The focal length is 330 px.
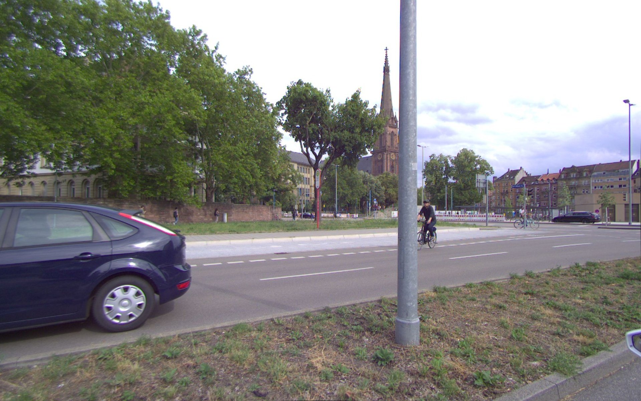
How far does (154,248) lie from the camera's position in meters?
3.93

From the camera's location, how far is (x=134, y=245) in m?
3.88

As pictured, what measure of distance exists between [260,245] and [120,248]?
9.62m

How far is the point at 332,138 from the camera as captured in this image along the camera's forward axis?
2414 centimetres

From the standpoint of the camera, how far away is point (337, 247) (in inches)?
517

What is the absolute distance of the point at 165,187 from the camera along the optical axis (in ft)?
107

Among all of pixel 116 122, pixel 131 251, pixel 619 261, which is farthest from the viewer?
pixel 116 122

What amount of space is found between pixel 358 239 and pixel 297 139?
1248cm

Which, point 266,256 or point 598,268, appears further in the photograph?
point 266,256

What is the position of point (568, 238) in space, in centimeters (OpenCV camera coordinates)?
(1126, 155, 1508)

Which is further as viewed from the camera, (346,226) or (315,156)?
(315,156)

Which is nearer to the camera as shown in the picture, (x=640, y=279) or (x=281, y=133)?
(x=640, y=279)

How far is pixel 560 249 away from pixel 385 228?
994 centimetres

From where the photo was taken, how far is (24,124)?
61.2 feet

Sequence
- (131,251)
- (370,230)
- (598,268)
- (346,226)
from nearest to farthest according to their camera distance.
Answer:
(131,251)
(598,268)
(370,230)
(346,226)

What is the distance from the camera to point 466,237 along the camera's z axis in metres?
16.9

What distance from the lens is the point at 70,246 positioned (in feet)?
11.7

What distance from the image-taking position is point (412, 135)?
3.34 metres

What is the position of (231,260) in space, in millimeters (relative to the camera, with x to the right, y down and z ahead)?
(-2674, 1630, 9617)

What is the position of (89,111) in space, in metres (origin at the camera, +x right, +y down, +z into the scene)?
(-16.21, -6.08, 22.84)

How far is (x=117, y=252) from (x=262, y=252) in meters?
7.90

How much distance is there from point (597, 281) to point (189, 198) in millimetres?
32468

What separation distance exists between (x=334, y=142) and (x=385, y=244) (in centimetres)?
1297
